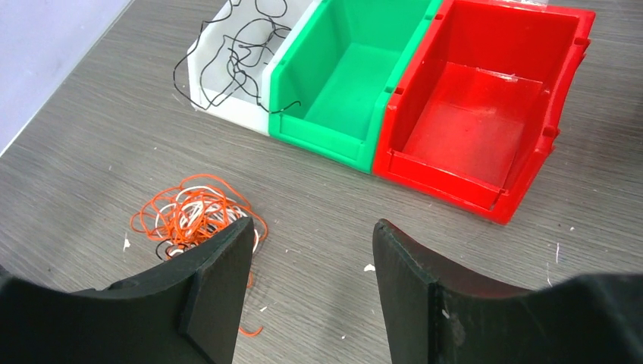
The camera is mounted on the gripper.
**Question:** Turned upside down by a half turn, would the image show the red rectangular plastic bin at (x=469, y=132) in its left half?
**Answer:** Yes.

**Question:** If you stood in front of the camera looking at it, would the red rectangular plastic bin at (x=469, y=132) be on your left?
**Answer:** Yes.

